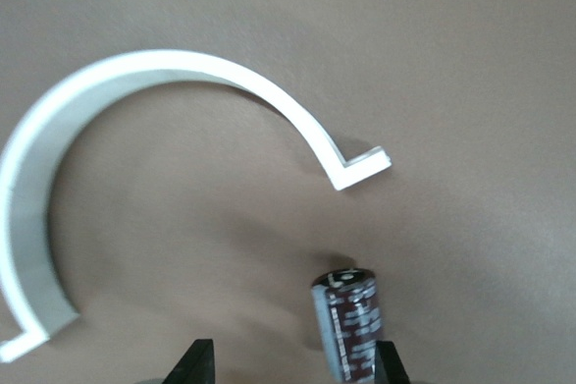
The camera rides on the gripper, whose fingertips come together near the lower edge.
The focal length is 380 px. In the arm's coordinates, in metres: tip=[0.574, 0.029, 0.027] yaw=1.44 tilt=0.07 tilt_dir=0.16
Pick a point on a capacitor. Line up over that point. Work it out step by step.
Capacitor: pixel (343, 293)
Going straight down, the gripper lands at: (296, 334)
Offset right in the picture ≈ 0.023 m
Offset up in the picture ≈ 0.030 m
Picture right, in the arm's axes = (cos(yaw), sin(yaw)) = (cos(1.44), sin(1.44)) = (0.130, 0.991)
Picture up, in the arm's axes = (-sin(yaw), cos(yaw)) = (-0.991, 0.130)
Move = offset right × picture right + offset up × picture up = 0.023 × (0.130, 0.991) + 0.030 × (-0.991, 0.130) = (-0.027, 0.027) m
New position = tip + move = (0.574, 0.029) + (-0.027, 0.027) = (0.547, 0.056) m
Length of the move = √((-0.027)² + 0.027²) = 0.038 m
Lined up before the move (within 0.02 m)? 0.038 ≥ 0.02, so no
